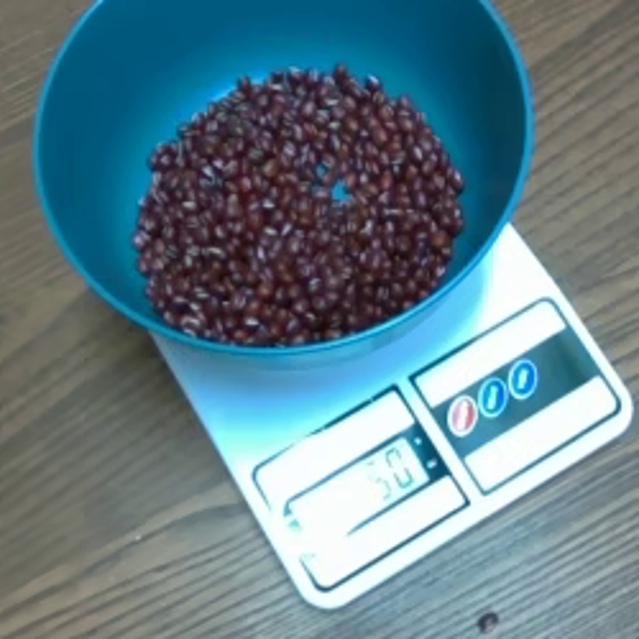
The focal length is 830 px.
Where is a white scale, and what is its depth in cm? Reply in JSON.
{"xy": [384, 446], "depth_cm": 32.8}
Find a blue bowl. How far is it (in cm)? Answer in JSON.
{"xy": [213, 16], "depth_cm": 32.2}
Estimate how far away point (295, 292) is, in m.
0.31
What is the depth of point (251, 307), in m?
0.31
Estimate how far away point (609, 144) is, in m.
0.38
